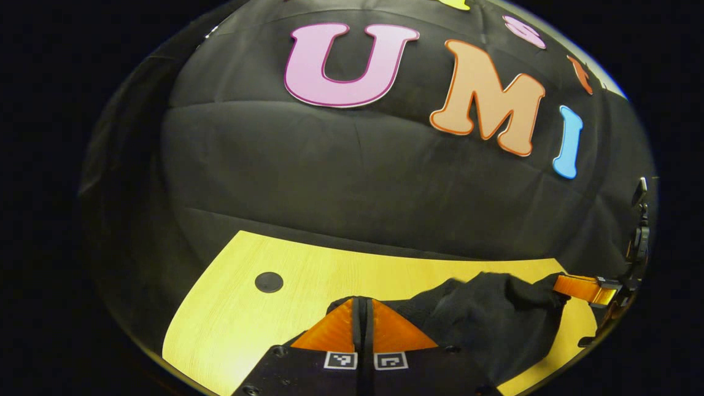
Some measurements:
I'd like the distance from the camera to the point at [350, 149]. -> 39.3 centimetres.
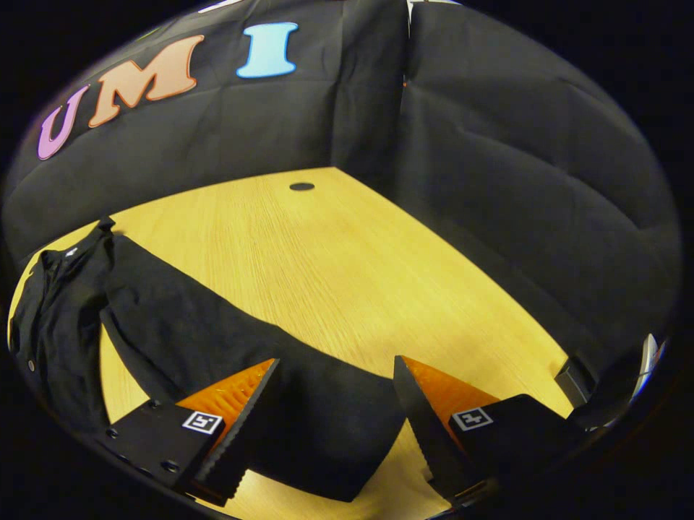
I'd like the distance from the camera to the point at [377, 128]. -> 63.1 centimetres.
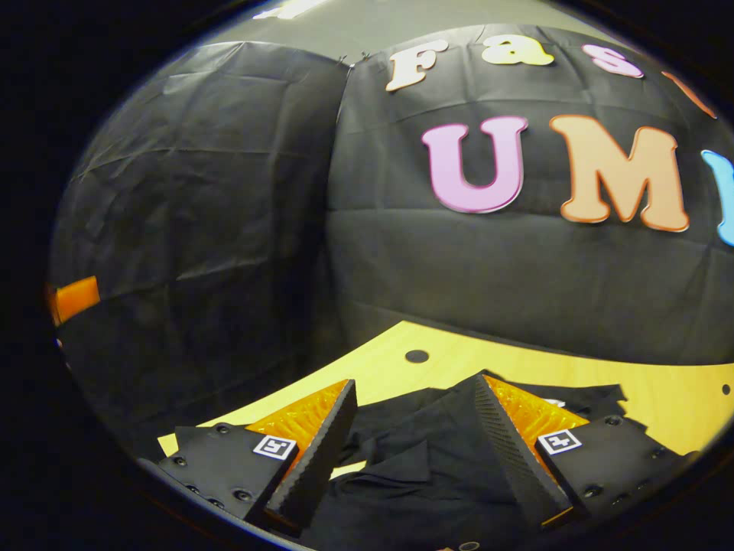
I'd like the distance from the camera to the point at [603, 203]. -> 34.7 centimetres.
